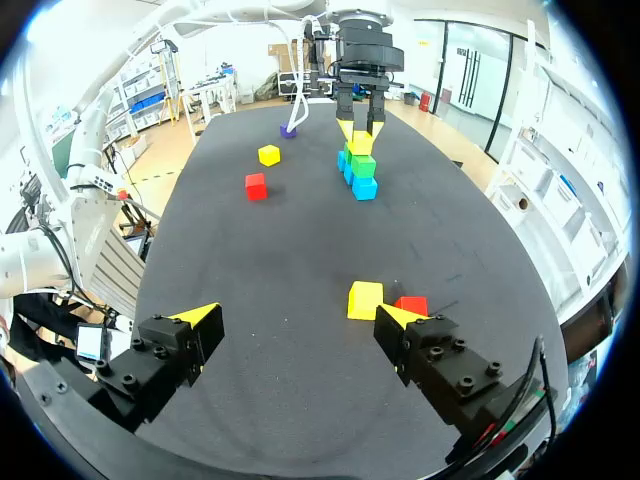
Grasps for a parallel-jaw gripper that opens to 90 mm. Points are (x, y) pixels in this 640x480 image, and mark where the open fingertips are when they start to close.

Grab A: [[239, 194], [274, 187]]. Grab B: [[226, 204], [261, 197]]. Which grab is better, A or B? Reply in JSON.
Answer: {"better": "A", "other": "finger_hits_object"}

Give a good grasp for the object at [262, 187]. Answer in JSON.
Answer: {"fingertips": [[242, 193], [271, 188]]}

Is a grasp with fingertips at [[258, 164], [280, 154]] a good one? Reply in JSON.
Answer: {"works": true}

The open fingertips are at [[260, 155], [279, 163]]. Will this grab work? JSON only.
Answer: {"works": true}

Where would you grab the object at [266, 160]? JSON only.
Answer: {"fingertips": [[256, 164], [283, 154]]}

